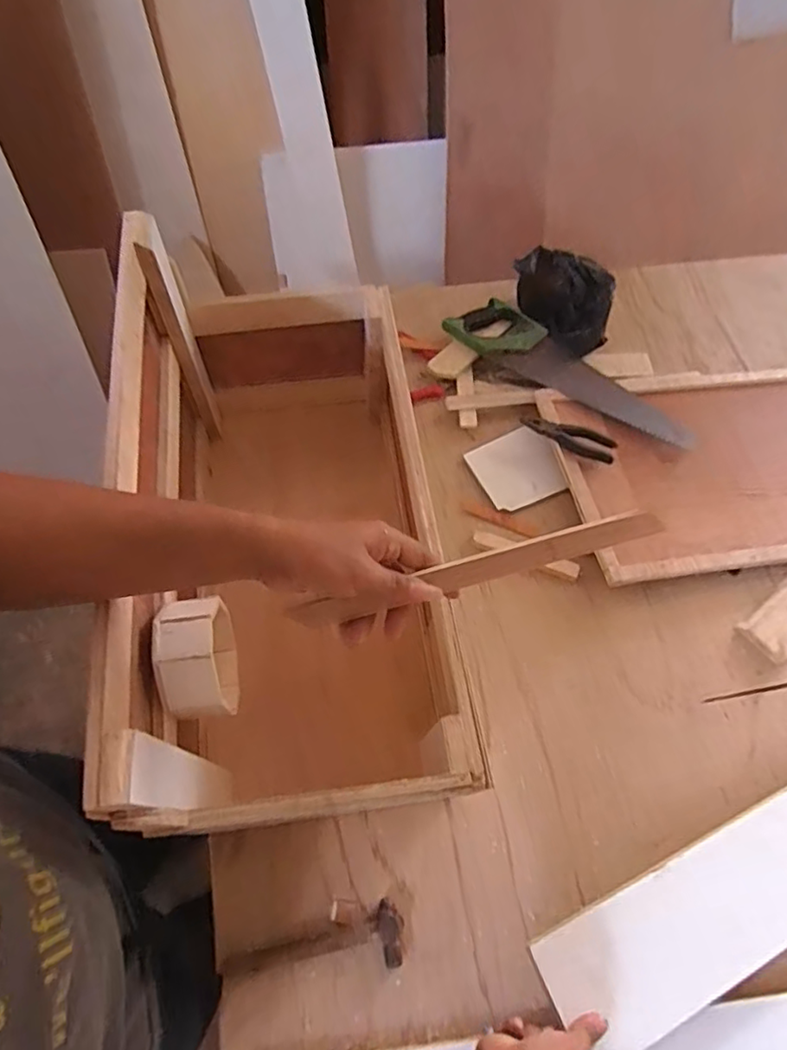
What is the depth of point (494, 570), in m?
0.487
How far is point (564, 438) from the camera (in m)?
0.927
